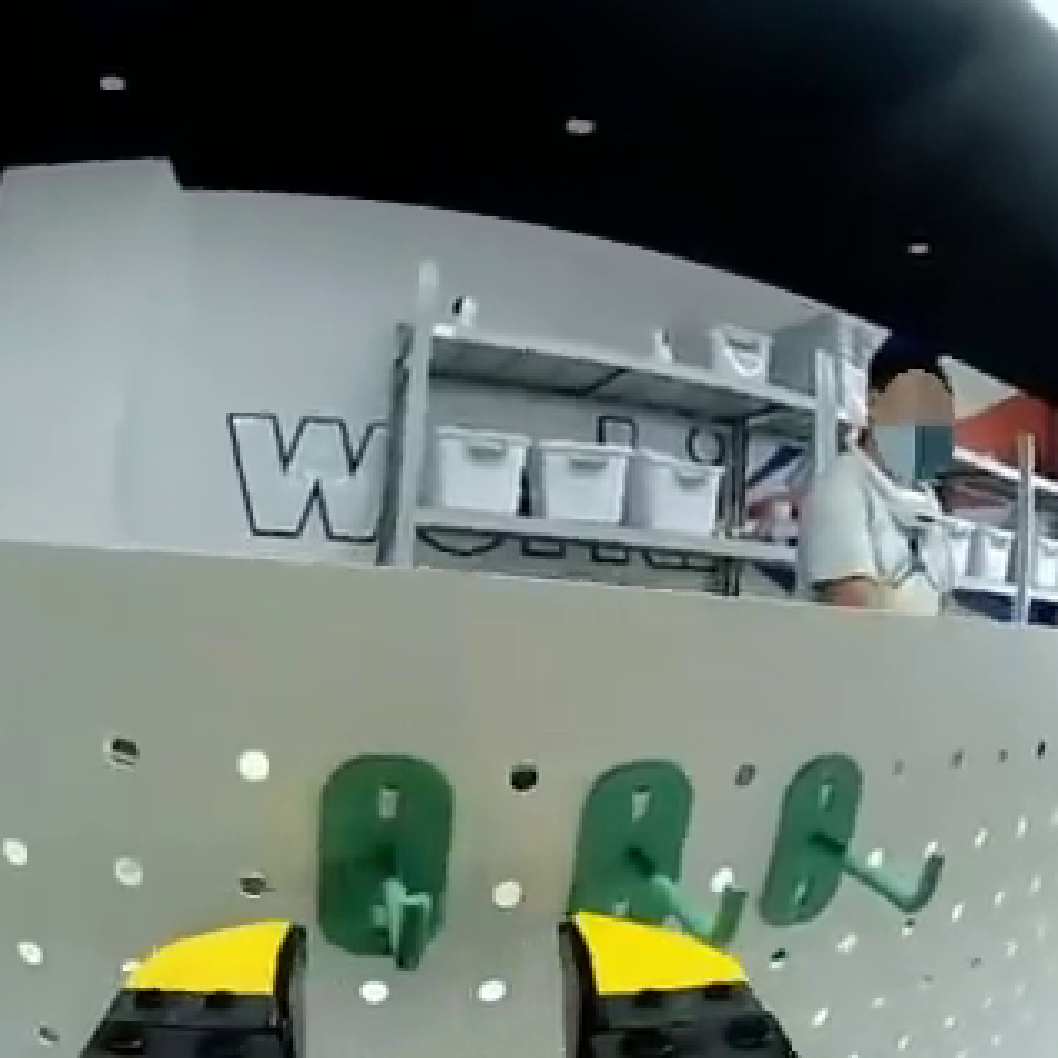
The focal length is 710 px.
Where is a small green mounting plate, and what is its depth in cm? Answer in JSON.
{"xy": [387, 830], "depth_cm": 13.0}
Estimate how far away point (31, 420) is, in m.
2.253
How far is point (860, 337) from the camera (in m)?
2.305
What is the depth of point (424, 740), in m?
0.130
